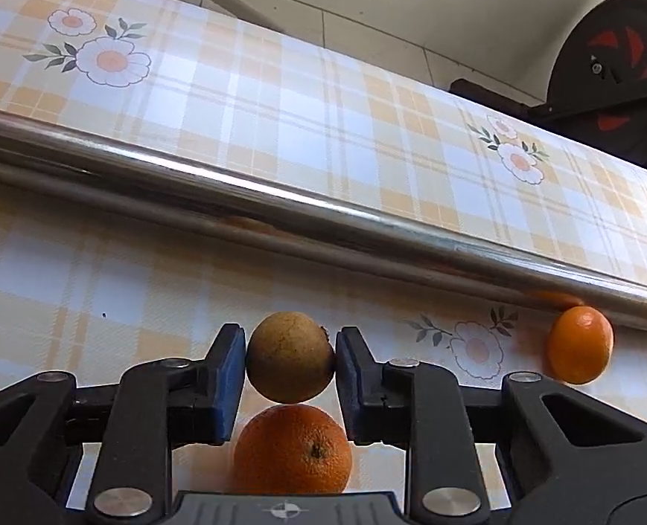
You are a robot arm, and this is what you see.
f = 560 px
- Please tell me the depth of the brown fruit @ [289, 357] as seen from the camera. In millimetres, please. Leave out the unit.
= 133
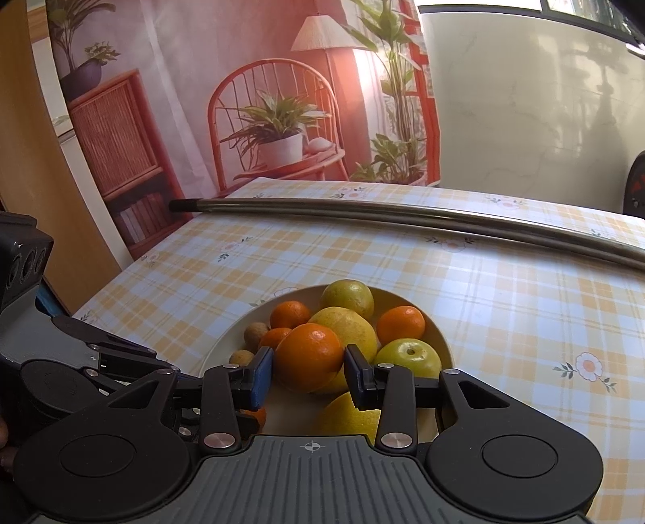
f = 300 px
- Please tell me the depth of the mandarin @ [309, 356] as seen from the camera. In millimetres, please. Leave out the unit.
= 135
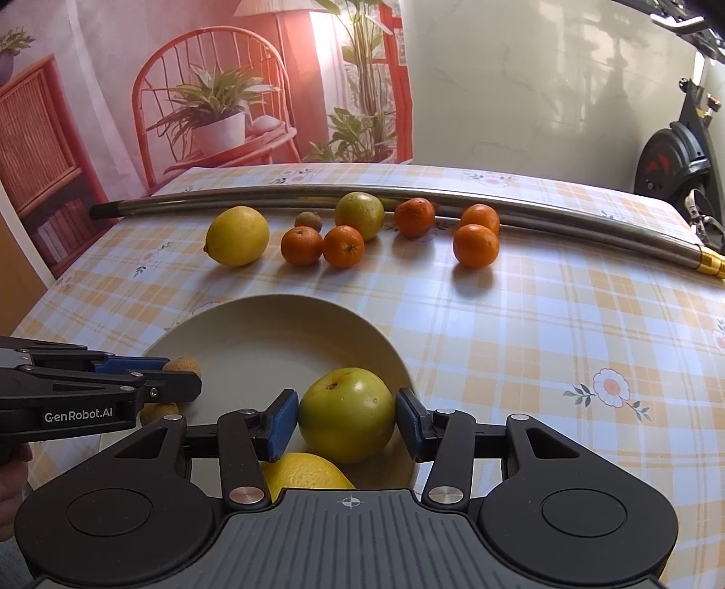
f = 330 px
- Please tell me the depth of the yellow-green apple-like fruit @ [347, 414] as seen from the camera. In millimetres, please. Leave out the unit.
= 126
